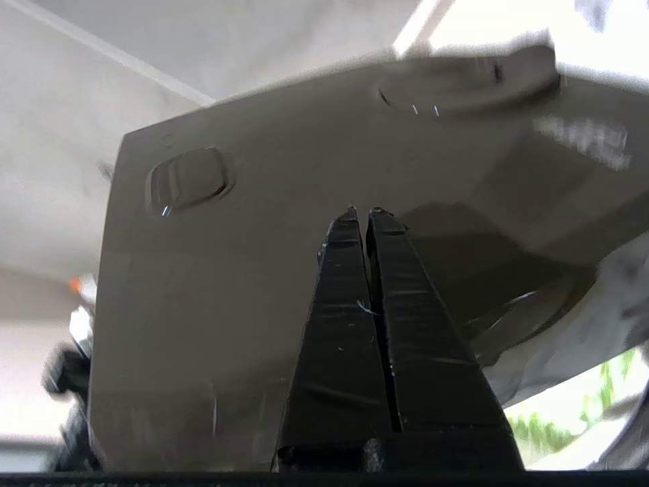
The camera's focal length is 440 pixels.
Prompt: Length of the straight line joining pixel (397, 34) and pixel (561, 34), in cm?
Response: 31.7 cm

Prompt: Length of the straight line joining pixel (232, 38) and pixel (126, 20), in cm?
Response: 14.1 cm

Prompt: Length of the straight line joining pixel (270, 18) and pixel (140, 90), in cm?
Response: 24.0 cm

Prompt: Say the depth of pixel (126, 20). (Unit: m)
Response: 0.588 m

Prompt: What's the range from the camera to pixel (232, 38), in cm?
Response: 63.6 cm

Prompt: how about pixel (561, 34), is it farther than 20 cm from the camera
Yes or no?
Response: yes

